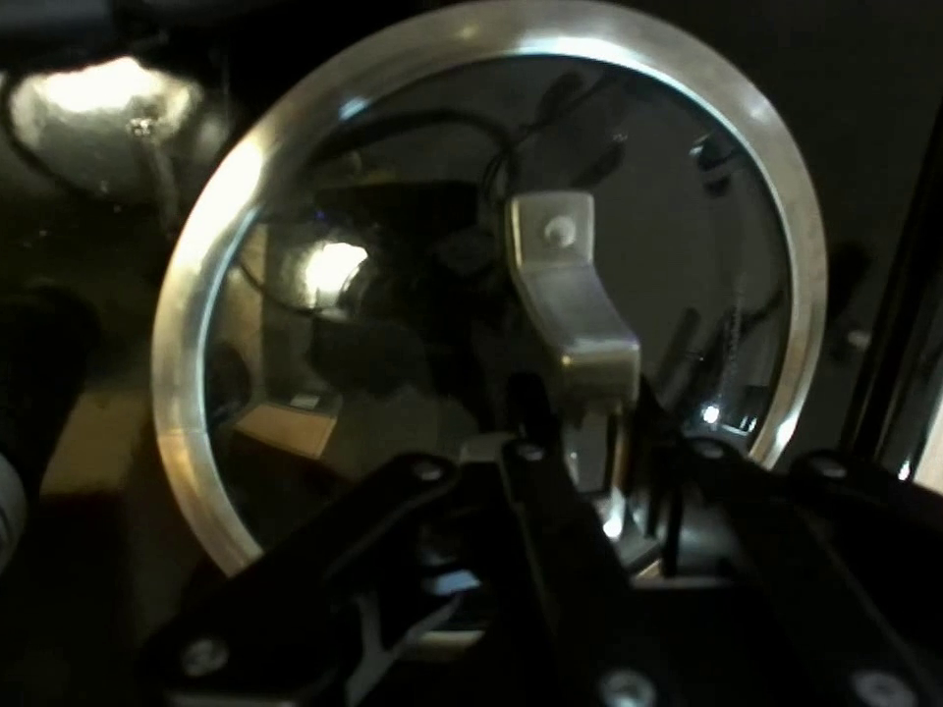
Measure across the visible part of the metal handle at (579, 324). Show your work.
Actual span ≈ 6.6 cm
Edges: (540, 192), (626, 482)
Apparent span = √((626 − 540)² + (482 − 192)²) = 302 px
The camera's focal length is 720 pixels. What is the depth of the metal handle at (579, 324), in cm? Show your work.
Distance = focal length × actual span / apparent span = 720 × 6.6 / 302 = 15.7 cm
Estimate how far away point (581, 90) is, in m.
0.170
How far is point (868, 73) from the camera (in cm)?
20.1
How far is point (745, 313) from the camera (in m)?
0.199
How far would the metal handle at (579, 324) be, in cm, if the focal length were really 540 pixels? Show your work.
Distance = focal length × actual span / apparent span = 540 × 6.6 / 302 = 11.8 cm
